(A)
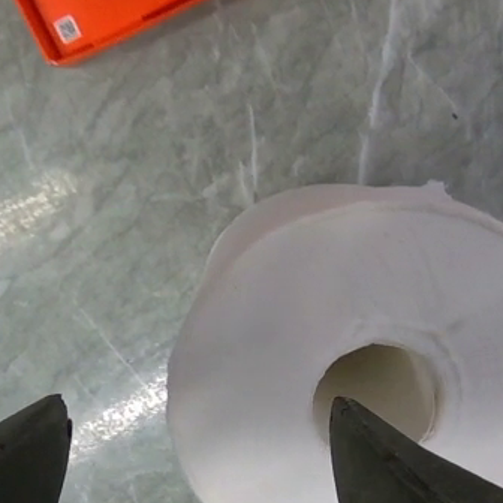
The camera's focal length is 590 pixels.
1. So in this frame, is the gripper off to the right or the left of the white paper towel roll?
left
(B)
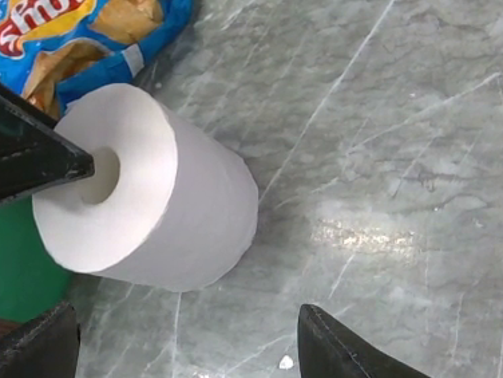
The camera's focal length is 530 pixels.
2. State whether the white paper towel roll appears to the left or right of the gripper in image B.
left
